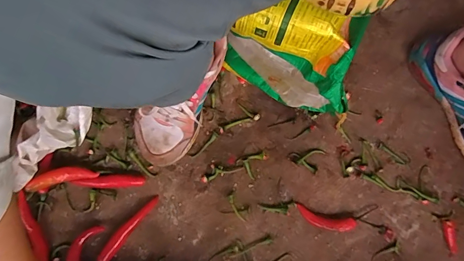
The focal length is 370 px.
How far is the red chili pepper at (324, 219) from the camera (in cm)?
54.2
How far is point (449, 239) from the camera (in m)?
0.53
